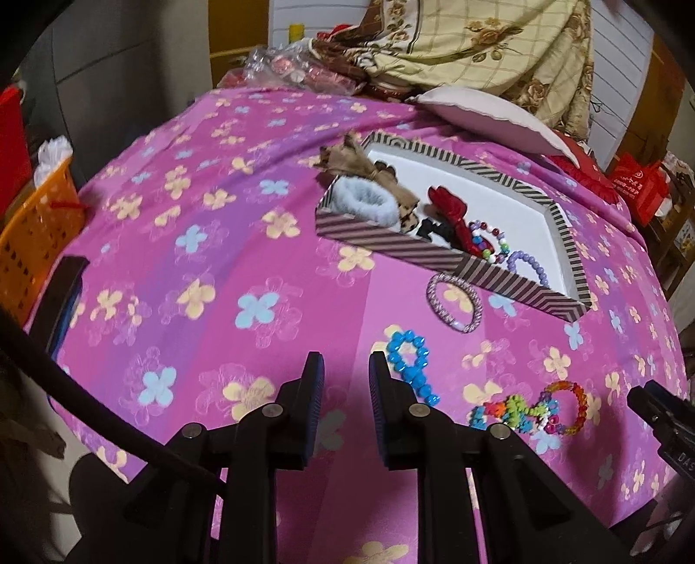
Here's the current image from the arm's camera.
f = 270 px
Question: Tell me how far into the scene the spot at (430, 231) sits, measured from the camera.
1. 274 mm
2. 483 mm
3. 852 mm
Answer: 1.

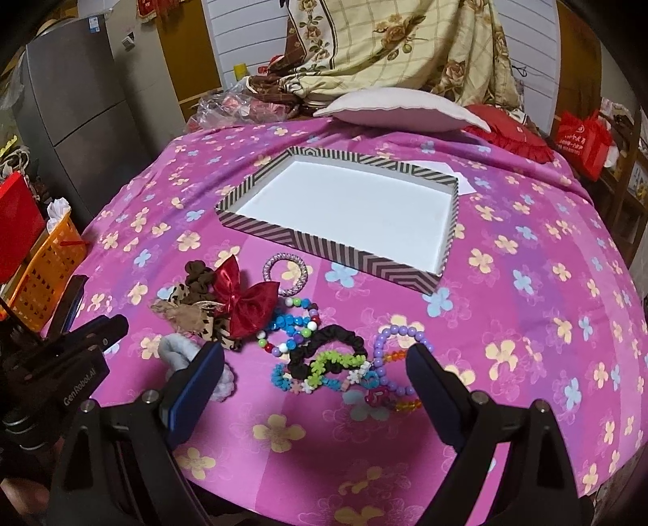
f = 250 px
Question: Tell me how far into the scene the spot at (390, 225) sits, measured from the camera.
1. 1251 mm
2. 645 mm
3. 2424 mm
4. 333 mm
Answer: 4.

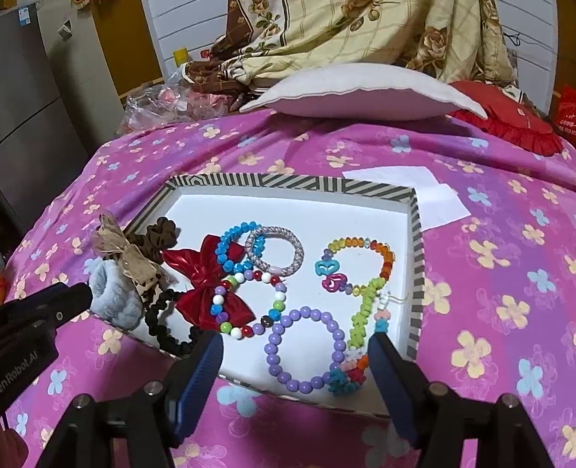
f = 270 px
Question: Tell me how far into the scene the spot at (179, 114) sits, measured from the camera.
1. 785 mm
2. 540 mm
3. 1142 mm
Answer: 1.

